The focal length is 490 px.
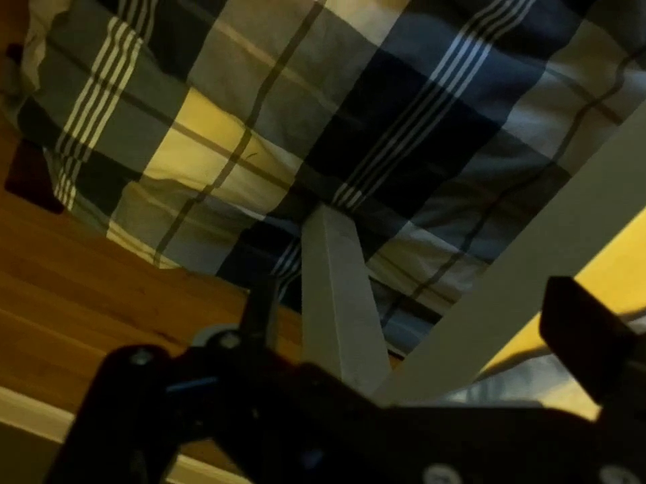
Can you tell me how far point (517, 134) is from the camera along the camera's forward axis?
0.541m

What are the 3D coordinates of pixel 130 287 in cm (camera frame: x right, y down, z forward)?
(-54.8, 12.9, 139.2)

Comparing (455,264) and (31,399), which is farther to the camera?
(31,399)

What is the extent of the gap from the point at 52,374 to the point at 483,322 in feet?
5.300

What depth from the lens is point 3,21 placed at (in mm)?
1075

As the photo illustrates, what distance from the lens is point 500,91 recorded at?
0.521 m

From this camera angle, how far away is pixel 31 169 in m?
0.701

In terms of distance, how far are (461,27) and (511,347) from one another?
1.314 feet

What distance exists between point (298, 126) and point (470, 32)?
0.202 metres

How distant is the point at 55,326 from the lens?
1.438 metres

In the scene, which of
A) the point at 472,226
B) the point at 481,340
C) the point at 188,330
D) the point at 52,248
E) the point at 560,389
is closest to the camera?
the point at 560,389

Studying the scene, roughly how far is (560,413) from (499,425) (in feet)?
0.046

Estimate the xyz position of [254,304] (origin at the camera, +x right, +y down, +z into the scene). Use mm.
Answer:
(-19, 17, 136)

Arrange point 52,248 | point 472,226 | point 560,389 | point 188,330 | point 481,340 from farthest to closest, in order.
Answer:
point 188,330 > point 52,248 > point 472,226 > point 481,340 > point 560,389

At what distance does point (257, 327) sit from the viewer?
0.126m

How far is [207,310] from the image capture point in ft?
4.712

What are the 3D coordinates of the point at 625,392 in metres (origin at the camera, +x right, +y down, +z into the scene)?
(0.055, 0.028, 0.092)

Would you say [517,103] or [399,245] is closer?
[517,103]

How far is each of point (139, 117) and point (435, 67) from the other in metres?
0.325

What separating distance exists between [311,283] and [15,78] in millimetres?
461

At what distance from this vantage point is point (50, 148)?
598 mm

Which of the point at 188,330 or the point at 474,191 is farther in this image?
the point at 188,330

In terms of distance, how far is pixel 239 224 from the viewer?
633mm
